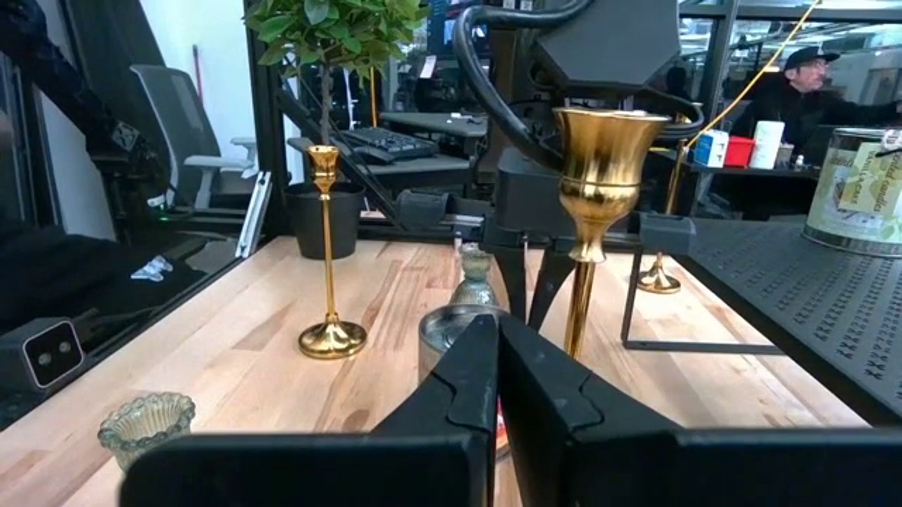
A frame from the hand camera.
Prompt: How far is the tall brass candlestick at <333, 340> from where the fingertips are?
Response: about 374 millimeters

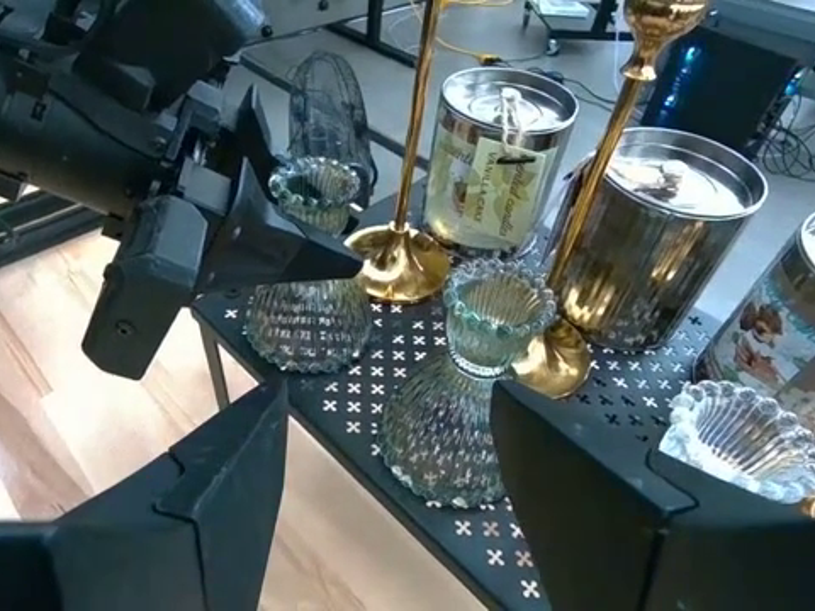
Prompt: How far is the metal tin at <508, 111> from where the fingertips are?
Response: about 230 millimeters

